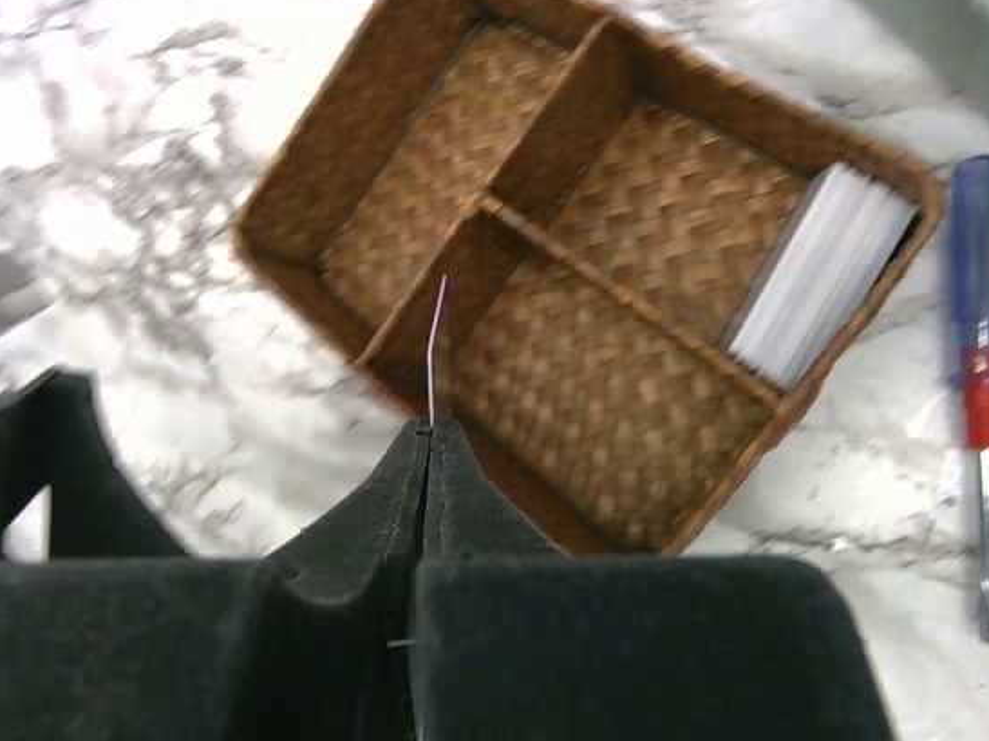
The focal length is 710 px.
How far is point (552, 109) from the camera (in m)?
0.31
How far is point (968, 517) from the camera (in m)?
0.29
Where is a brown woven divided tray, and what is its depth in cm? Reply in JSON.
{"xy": [659, 178], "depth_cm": 35.5}
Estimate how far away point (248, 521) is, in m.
0.43
